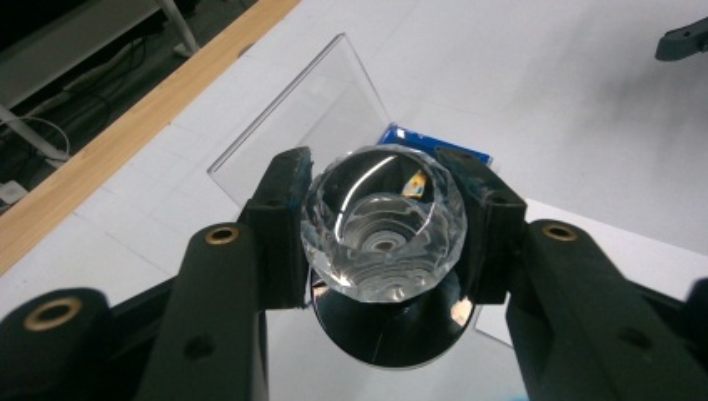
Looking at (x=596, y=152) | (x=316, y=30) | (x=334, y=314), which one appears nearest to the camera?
(x=334, y=314)

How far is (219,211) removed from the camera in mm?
297

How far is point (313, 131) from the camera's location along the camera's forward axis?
0.821ft

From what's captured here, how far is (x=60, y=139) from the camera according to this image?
4.817 ft

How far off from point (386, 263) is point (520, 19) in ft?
1.307

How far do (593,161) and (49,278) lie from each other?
43.1cm

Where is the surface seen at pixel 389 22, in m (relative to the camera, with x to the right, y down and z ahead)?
(0.041, -0.206, 0.416)

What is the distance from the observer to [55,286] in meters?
0.279

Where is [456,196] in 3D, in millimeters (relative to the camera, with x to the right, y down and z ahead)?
(26, -1, 93)

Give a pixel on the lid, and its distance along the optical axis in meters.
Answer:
(309, 117), 0.245 meters

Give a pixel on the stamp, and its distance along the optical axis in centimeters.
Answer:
(383,223), 9.4 centimeters

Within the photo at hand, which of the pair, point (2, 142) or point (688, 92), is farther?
point (2, 142)

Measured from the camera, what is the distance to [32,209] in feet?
1.174

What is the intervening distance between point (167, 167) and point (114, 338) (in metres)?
0.307

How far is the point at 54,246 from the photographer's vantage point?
0.992ft

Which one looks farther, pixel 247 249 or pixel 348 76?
pixel 348 76

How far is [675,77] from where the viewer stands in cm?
30.3

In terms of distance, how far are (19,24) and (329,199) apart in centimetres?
167.5

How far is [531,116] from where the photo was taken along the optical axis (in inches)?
11.99
